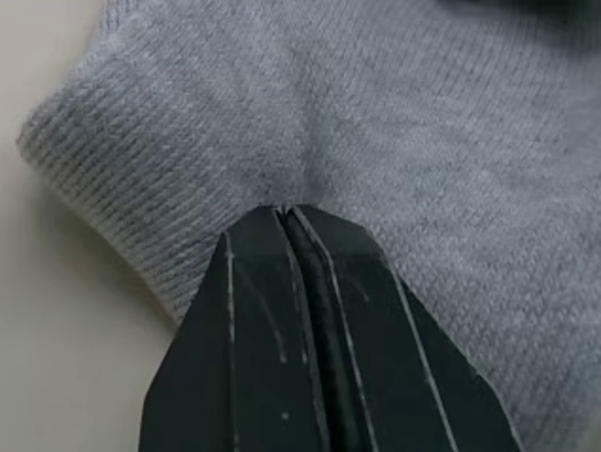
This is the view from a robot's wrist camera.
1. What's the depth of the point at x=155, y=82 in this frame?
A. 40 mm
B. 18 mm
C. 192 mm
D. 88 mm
D.
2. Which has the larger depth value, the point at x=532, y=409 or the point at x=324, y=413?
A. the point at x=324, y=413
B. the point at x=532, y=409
B.
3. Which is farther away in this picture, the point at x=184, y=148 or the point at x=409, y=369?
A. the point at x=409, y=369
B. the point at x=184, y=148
B.
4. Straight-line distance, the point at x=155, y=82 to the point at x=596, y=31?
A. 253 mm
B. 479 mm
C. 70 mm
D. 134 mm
C.
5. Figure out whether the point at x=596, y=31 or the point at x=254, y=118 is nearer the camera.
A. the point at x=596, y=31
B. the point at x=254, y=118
B.
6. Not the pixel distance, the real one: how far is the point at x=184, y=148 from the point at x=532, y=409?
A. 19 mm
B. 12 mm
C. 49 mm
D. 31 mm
C.
